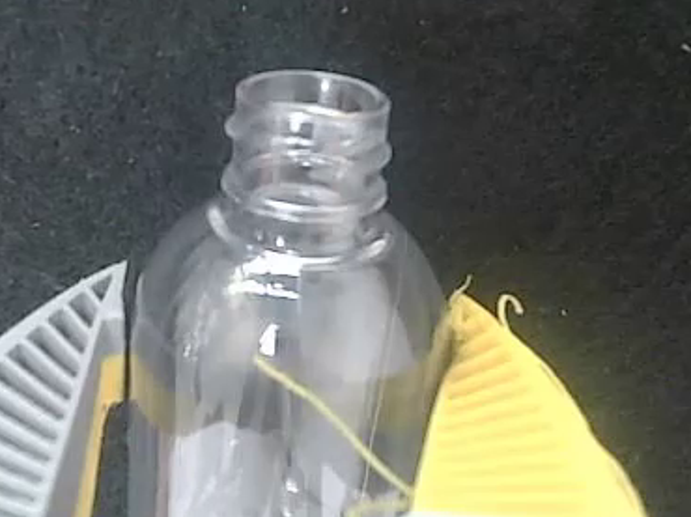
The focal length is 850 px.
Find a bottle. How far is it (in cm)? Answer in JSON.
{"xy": [288, 349], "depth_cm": 10.0}
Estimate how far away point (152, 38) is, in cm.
12.6
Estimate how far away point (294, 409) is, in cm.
10.0
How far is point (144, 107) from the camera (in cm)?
13.0
